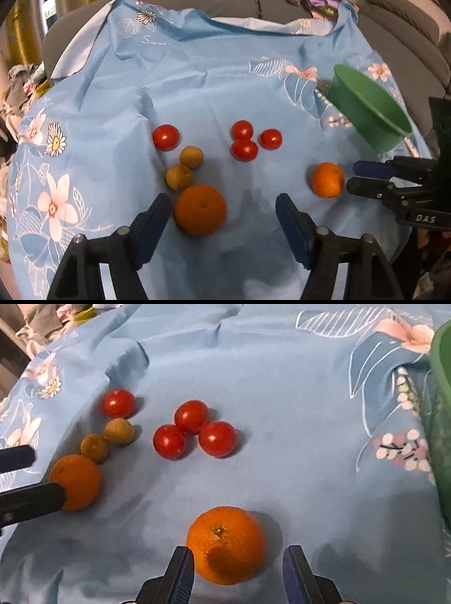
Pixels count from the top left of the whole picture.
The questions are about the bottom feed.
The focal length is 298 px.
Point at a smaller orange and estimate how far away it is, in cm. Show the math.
Position in the image: (227, 545)
Opposite edges: (214, 507), (239, 582)
Apparent span = √((239 − 214)² + (582 − 507)²) = 79 px
Physical span ≈ 4.0 cm
Distance = focal length × physical span ÷ apparent span = 298 × 4.0 ÷ 79 = 15.1 cm
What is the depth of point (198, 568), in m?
0.142
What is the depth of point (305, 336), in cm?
26.1
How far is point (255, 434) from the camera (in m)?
0.221
